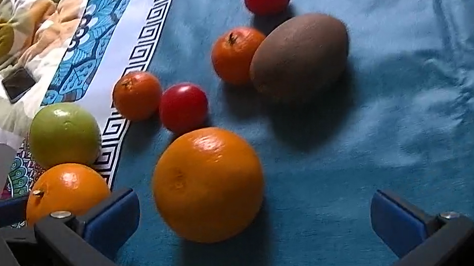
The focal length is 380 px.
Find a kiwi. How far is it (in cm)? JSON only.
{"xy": [301, 58], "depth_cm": 20.2}
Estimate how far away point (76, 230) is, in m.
0.088
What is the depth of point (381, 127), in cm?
19.4
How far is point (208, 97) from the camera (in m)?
0.254
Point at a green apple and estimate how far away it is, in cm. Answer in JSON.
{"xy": [63, 133], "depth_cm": 23.3}
